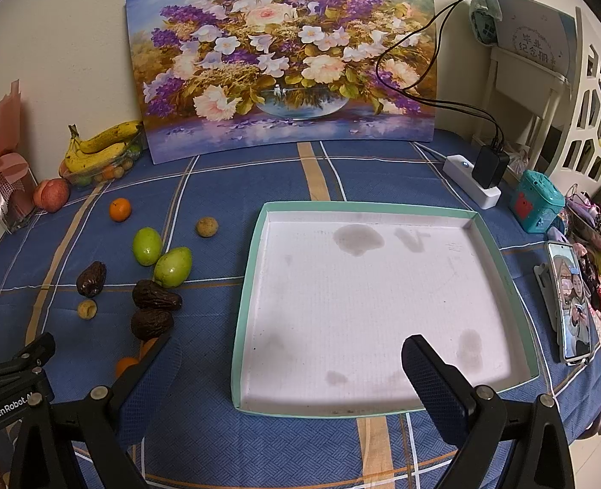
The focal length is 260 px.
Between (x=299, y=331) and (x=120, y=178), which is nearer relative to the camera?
(x=299, y=331)

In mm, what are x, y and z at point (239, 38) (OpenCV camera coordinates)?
(-101, -362, 345)

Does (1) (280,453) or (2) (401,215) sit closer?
(1) (280,453)

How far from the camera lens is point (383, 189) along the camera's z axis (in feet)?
1.20

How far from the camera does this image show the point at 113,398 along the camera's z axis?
0.176ft

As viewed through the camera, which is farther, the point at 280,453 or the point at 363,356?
the point at 363,356

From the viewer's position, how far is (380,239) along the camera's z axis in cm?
30.7

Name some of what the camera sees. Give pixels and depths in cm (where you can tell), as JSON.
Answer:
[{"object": "blue plaid tablecloth", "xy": [222, 190], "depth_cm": 37.6}, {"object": "phone", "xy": [570, 305]}, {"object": "flower painting", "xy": [282, 66], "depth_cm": 38.8}]

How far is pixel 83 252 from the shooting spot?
1.001 feet

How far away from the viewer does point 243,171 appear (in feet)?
1.34

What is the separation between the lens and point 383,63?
392mm

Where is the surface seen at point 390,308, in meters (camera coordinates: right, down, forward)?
(0.089, 0.063, 0.245)

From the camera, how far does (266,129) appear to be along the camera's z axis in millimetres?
455

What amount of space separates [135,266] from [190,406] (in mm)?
193

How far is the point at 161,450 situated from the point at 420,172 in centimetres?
51.8

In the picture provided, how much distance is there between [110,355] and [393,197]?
0.41 meters

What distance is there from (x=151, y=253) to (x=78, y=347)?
0.504 ft

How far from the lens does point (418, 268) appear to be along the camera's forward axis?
27.7 cm
